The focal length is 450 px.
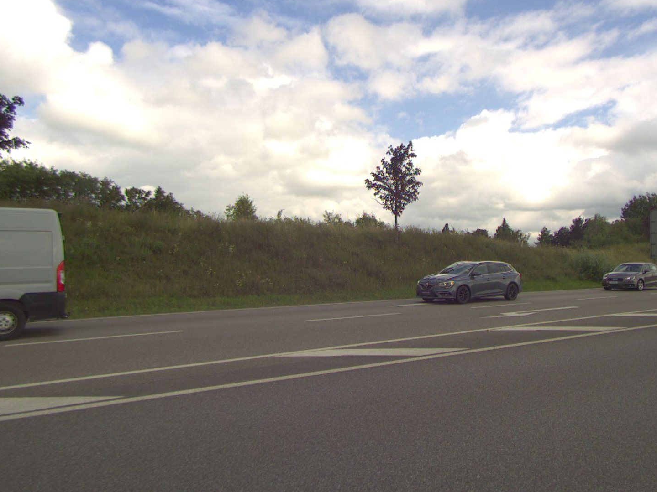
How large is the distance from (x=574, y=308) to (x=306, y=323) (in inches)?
302

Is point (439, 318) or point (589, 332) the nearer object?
point (589, 332)

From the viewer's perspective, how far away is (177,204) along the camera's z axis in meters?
25.3

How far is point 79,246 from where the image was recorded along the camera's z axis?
9.09 meters

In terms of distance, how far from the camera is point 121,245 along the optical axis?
58.6ft

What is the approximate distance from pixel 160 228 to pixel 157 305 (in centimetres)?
699

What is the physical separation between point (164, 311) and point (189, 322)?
100 inches

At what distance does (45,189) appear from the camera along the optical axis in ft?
74.4

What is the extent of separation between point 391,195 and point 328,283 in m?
7.87

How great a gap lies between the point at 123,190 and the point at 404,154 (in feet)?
52.1

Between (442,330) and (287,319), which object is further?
(287,319)

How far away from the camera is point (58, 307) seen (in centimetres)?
889

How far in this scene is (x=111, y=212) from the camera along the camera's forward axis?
65.8 feet

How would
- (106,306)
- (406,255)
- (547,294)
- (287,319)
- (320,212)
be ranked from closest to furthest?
1. (287,319)
2. (106,306)
3. (547,294)
4. (406,255)
5. (320,212)

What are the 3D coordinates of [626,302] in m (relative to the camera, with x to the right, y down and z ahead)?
(9.49, 1.72, 14.29)

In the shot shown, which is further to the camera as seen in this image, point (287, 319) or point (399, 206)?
point (399, 206)

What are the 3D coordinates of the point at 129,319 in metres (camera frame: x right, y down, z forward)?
(-4.68, 1.67, 10.56)

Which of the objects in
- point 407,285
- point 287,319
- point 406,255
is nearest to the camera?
point 287,319

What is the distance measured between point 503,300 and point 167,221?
14.5 m

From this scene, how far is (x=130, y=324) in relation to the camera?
999 centimetres

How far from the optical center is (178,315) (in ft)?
38.4

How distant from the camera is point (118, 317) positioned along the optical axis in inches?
442

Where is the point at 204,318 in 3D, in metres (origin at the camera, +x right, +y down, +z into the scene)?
(-2.99, 1.70, 10.83)
